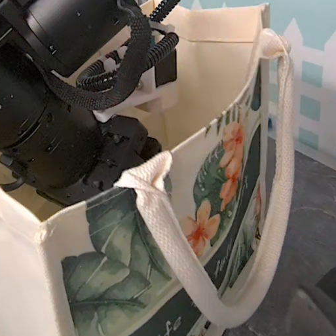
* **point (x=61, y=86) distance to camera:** 255 millimetres
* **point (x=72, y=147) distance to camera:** 282 millimetres
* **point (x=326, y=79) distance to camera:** 632 millimetres
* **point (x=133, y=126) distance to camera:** 307 millimetres
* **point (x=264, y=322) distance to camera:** 481 millimetres
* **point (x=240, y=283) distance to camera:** 414 millimetres
